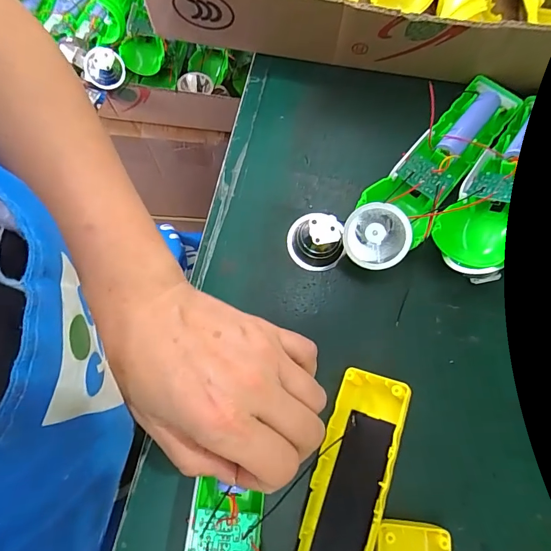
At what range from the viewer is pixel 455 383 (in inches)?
10.53

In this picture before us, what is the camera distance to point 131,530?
0.791 feet

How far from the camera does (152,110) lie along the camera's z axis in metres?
0.519

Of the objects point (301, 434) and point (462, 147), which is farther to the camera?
point (462, 147)

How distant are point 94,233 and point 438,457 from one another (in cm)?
25.0

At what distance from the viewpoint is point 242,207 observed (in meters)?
0.299

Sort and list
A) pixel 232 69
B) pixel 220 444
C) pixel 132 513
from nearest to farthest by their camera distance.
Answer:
pixel 220 444
pixel 132 513
pixel 232 69

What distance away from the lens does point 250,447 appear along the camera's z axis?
181mm

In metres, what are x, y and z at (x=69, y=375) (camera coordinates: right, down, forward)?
(-0.071, 0.035, 0.135)

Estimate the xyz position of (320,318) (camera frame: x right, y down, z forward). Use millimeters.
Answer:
(32, 31, 282)

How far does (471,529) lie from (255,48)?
38.5 centimetres

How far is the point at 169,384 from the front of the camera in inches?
7.13

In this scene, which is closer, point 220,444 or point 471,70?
point 220,444

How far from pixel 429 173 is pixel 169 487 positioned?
0.900ft

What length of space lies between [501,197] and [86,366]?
264 millimetres

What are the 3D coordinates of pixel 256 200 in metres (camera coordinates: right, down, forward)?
(-0.014, -0.058, 0.300)

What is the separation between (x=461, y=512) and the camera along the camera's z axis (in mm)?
246

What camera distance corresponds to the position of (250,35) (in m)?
0.316

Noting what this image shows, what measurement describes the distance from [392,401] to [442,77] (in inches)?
10.42

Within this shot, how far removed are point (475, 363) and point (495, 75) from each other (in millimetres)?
229

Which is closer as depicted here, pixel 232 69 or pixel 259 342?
pixel 259 342

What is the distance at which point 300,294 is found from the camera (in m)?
0.283

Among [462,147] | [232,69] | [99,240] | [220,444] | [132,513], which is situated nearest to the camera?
[220,444]
